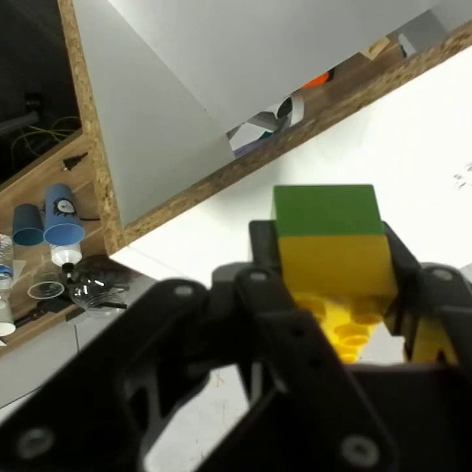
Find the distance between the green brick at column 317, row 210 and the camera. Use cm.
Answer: I'd say 16.0 centimetres.
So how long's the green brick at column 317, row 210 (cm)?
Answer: around 3.5 centimetres
